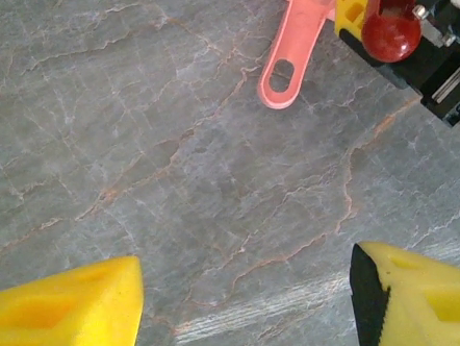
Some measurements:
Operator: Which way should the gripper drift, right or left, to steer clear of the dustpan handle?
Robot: left
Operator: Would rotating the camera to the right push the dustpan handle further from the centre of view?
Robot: no
